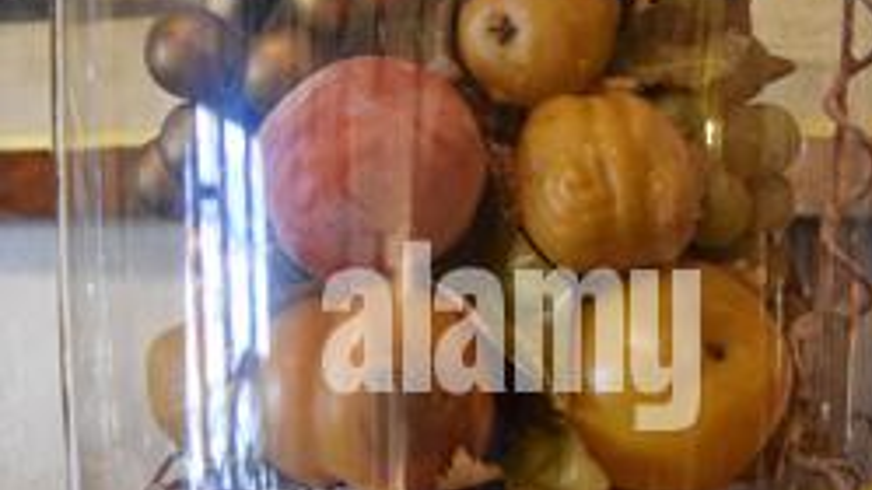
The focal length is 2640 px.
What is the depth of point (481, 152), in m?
0.632
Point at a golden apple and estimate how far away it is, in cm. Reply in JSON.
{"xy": [723, 397], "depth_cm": 64.3}
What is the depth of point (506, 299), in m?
0.640
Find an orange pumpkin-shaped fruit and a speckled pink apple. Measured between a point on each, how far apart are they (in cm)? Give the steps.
Orange pumpkin-shaped fruit: pixel (607, 183), depth: about 62.3 cm
Speckled pink apple: pixel (372, 166), depth: about 62.8 cm
Difference in the image plane: about 5.6 cm
Depth difference = 62.8 - 62.3 = 0.5 cm
Straight-line distance = sqrt(difference in the image plane^2 + depth difference^2) = sqrt(5.6^2 + 0.5^2) = 5.6 cm
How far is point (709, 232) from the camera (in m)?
0.652
